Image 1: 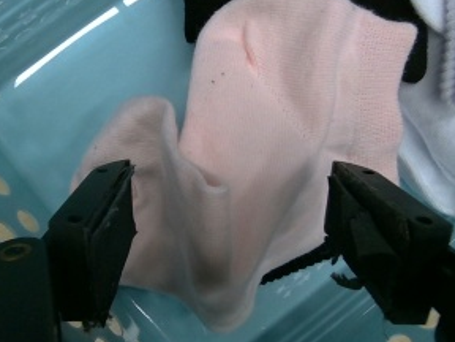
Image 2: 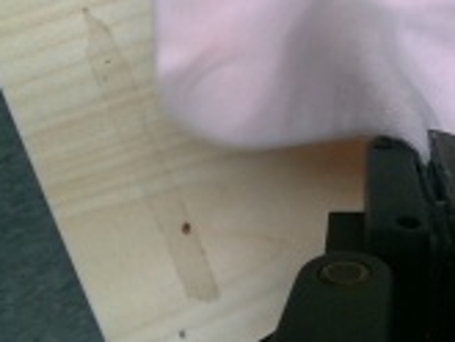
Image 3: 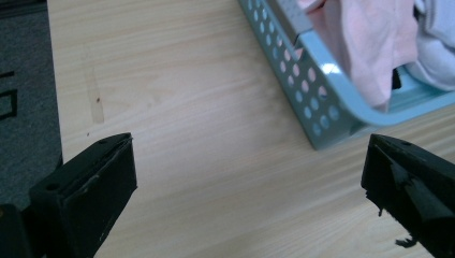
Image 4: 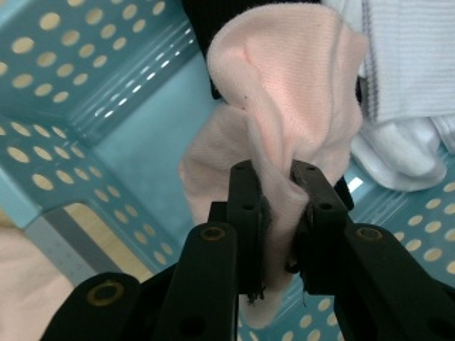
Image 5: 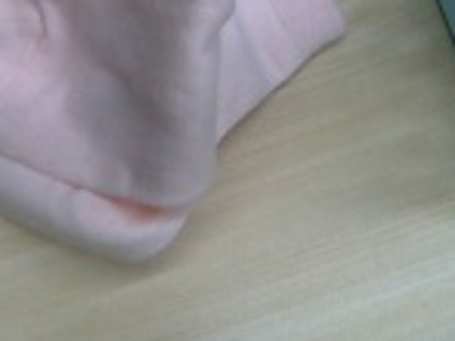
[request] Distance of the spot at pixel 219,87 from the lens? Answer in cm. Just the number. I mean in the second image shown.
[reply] 16.9
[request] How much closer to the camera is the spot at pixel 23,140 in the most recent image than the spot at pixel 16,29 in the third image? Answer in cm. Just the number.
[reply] 80.9
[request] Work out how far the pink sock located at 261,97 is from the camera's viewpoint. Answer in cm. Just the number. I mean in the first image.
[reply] 10.9
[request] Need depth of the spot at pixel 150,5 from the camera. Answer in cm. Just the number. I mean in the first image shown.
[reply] 13.0
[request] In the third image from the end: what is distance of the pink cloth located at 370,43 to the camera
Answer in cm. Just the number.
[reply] 20.3
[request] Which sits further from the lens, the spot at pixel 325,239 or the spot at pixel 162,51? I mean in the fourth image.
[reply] spot at pixel 162,51
